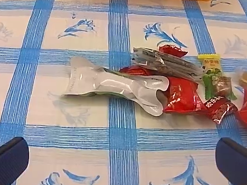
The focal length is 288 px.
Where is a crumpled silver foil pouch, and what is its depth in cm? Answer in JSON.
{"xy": [115, 88], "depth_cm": 30.2}
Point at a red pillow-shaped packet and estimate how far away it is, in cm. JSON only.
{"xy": [182, 98], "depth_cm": 28.5}
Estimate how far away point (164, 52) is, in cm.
34.8
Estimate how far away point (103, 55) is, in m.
0.36
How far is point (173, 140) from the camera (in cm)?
28.8
